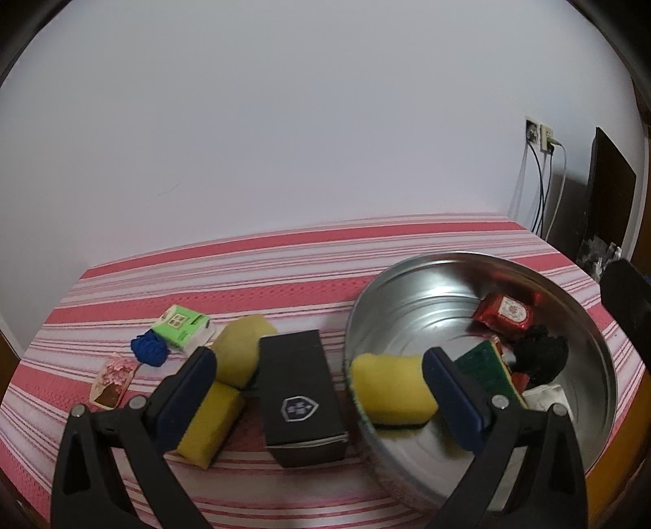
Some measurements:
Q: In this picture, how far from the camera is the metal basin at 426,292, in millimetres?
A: 240 mm
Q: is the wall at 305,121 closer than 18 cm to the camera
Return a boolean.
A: False
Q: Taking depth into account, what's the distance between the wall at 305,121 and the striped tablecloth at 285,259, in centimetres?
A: 23.9 cm
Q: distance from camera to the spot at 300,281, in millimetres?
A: 332 mm
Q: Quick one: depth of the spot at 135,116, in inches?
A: 11.3 in
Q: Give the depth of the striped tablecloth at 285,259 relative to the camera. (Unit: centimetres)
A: 38.0 cm
